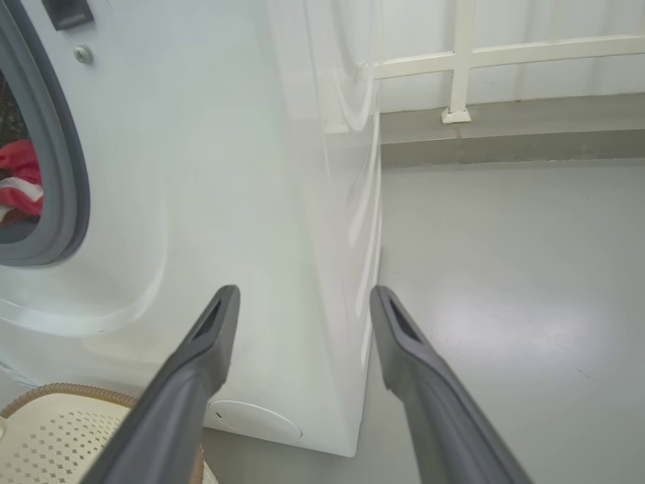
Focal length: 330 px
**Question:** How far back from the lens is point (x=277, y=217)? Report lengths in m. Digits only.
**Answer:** 0.156

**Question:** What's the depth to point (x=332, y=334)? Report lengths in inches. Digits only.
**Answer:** 8.5

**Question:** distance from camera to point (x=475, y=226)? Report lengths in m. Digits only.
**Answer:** 0.680

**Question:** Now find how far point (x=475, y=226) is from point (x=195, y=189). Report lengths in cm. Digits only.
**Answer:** 64.0

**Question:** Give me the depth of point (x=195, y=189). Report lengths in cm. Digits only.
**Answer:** 15.4

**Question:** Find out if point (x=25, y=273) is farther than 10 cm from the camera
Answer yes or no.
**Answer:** Yes.

